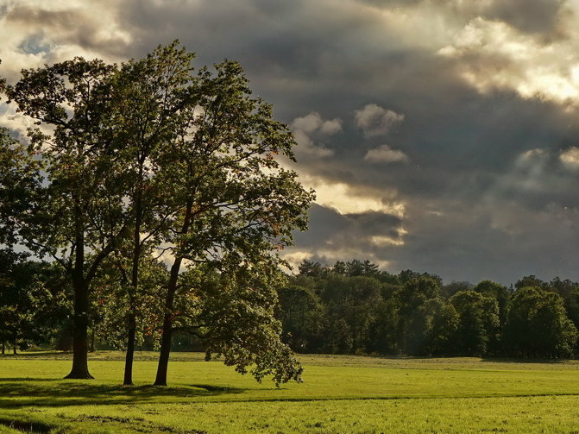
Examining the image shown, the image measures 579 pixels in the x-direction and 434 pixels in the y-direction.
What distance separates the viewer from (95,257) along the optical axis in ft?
173

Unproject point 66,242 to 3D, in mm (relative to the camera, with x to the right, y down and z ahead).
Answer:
(-14773, 1662, 50796)

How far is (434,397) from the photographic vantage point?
45.1 metres

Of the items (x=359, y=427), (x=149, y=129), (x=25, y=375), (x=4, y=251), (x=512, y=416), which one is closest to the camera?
(x=359, y=427)

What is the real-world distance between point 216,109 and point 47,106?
11519 millimetres

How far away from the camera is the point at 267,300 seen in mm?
49720

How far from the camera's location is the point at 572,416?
33490 millimetres

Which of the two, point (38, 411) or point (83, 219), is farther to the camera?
point (83, 219)

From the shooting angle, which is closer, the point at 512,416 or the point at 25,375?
the point at 512,416

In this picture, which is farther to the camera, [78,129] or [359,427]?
[78,129]

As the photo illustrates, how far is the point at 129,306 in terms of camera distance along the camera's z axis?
45.9 meters

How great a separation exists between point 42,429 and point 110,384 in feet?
68.1

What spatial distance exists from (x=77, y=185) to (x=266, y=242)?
39.4ft

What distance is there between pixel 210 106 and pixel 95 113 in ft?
24.9

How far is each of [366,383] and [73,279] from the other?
2274cm

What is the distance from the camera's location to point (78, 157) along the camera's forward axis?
4825 centimetres

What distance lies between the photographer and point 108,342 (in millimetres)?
52290

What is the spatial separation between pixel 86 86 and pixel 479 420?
3337 cm

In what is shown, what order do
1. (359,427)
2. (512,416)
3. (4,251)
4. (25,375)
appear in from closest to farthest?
1. (359,427)
2. (512,416)
3. (4,251)
4. (25,375)

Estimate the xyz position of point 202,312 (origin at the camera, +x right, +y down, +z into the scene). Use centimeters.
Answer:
(-550, 606, 4812)

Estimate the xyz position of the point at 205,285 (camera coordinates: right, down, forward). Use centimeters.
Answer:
(-535, 436, 4871)

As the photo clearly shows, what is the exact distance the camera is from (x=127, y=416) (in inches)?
1219

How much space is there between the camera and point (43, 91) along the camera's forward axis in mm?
50431
